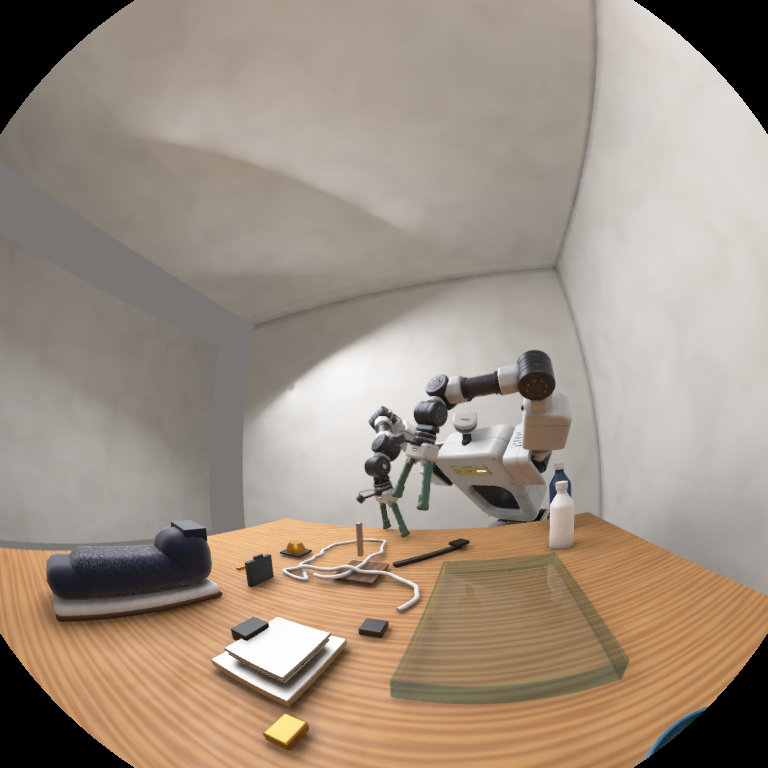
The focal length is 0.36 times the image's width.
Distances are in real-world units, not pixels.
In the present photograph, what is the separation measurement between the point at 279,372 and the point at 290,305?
65.4 centimetres

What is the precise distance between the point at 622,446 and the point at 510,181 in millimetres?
1697

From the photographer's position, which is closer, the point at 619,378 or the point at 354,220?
the point at 619,378

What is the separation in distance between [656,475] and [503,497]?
2.740 feet

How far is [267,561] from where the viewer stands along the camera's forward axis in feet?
1.603

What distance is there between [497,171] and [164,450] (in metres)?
3.803

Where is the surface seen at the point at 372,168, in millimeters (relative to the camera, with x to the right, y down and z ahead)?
(-61, -1150, 1160)

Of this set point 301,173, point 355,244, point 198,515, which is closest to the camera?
point 301,173

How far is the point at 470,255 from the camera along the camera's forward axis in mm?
1882

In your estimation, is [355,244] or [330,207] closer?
[330,207]

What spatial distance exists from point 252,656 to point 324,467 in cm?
200.4

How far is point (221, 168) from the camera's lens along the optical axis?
0.984 metres

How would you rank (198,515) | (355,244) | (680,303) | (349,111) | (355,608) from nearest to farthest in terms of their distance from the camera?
(355,608) → (680,303) → (349,111) → (355,244) → (198,515)

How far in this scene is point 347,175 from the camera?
3.923 ft

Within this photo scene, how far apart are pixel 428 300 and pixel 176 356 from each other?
2886 millimetres

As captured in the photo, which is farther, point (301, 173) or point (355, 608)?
point (301, 173)

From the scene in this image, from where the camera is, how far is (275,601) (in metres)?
0.380

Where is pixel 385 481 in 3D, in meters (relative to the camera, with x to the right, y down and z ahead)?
(0.005, 0.339, 0.920)

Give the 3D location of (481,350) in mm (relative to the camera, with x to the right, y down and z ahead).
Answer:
(727, -250, 1962)

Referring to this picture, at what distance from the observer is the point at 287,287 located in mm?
2197

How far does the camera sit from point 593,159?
2.664 feet

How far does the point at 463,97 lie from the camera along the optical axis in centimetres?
71.8

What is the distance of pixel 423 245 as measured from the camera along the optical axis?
5.881 ft
